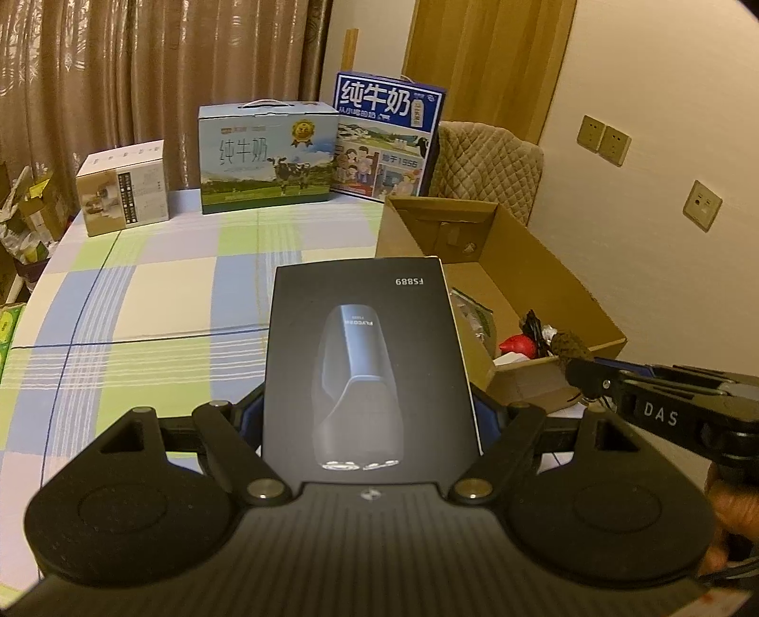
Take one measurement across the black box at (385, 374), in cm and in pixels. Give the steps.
Physical span ≈ 7.6 cm
Edges: (266, 373), (466, 375)
Span in the image = sqrt((466 - 266)^2 + (375 - 373)^2) = 200 px
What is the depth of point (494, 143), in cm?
84.4
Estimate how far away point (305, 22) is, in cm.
109.0
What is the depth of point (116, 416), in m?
0.309
